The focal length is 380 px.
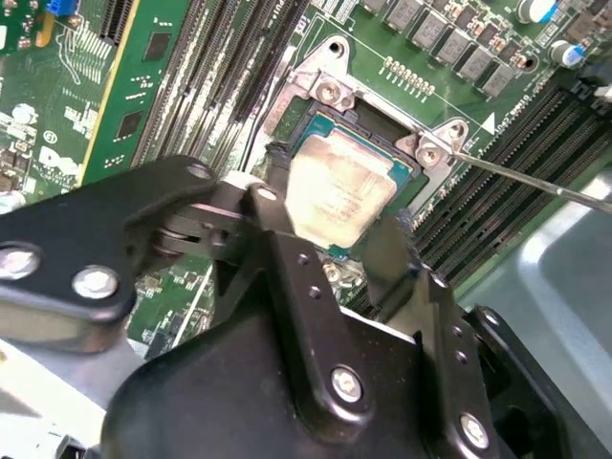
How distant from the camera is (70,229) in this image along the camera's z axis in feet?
0.22

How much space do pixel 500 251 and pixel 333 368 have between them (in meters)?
0.14

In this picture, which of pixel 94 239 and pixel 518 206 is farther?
pixel 518 206

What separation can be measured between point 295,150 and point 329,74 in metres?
0.03

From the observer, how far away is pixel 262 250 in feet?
0.29

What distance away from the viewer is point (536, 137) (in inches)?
5.80

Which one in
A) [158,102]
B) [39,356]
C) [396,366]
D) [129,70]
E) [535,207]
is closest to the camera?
[39,356]

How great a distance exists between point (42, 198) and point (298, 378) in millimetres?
163

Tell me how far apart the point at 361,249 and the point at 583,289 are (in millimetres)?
88

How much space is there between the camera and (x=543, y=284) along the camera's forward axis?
159 millimetres

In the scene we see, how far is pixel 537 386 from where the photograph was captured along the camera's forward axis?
0.09m

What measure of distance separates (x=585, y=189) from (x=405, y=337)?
0.12 metres

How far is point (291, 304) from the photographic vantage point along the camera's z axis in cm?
7.1

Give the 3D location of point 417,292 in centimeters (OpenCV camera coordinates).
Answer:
(3.3, 1.9, 11.1)

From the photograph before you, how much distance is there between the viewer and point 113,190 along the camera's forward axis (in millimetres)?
80

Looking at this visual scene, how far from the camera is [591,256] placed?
14.8 centimetres

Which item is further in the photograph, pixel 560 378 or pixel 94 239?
pixel 560 378

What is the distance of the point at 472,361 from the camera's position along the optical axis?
0.09 metres

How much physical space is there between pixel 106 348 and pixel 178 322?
15.7 centimetres

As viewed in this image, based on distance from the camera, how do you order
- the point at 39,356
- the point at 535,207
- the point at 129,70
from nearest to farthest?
the point at 39,356
the point at 129,70
the point at 535,207

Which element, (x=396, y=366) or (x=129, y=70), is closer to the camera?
(x=396, y=366)

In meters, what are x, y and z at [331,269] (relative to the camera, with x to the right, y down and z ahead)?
(0.013, 0.019, 0.178)

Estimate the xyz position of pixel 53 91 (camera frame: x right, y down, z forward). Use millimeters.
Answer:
(-96, -52, 144)
